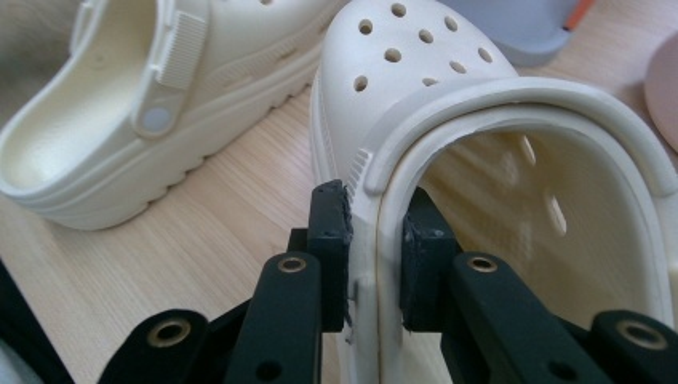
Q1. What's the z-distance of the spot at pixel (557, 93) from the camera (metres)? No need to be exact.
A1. I'd say 0.08 m.

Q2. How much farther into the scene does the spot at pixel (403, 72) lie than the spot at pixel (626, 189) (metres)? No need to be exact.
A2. Approximately 0.03 m.

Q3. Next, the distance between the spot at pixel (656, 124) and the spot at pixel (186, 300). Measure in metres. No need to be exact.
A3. Around 0.29 m.

